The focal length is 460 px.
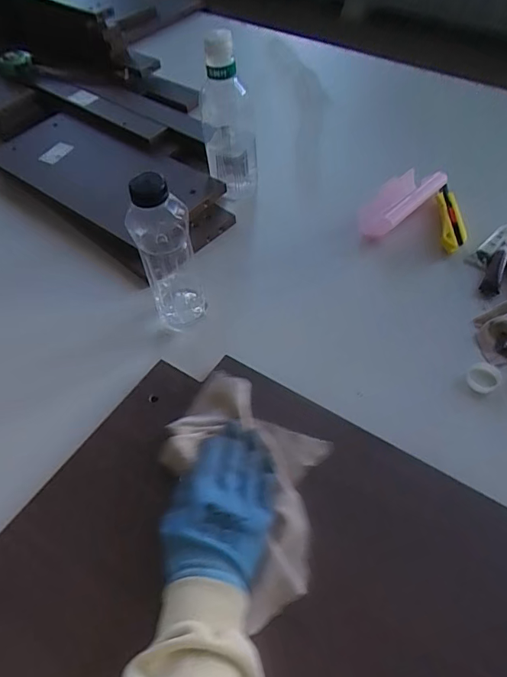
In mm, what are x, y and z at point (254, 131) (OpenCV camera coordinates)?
(2, -351, 781)

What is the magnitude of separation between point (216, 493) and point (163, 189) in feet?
1.030

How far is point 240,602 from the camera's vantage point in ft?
1.255

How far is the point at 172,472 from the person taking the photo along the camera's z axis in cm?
50.5

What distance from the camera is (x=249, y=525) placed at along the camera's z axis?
433 mm

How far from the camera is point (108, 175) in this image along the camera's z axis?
2.939 feet

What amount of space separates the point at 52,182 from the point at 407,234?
2.277 ft

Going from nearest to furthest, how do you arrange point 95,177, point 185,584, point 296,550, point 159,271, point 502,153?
1. point 185,584
2. point 296,550
3. point 159,271
4. point 95,177
5. point 502,153

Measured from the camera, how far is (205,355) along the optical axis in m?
0.640

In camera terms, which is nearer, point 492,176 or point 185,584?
point 185,584

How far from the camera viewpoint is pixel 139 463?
51.2 centimetres

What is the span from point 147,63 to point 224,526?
1057mm

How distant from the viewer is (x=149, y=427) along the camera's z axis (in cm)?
54.2

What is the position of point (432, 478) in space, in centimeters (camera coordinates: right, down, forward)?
(18.9, 14.8, 48.8)

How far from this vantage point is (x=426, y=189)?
2.461 ft

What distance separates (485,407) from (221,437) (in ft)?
1.037

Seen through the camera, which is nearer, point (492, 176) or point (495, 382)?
point (495, 382)

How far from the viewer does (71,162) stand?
35.44 inches

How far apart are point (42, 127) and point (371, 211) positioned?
69.8cm

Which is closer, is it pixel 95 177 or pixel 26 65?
pixel 95 177

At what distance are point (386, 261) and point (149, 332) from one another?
37.1 centimetres

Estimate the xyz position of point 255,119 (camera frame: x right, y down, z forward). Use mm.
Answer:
(3, -373, 789)

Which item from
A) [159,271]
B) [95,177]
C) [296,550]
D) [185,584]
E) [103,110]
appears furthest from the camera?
[103,110]
